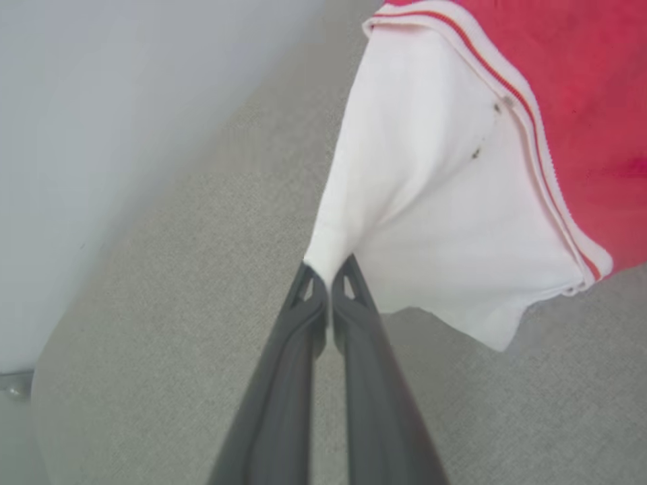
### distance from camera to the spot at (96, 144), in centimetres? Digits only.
43.5

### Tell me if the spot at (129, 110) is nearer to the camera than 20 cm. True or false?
false

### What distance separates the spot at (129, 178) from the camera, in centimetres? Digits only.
49.4

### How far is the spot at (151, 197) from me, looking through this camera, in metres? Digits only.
0.536

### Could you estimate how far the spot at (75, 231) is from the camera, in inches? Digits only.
19.6

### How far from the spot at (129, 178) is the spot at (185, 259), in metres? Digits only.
0.242

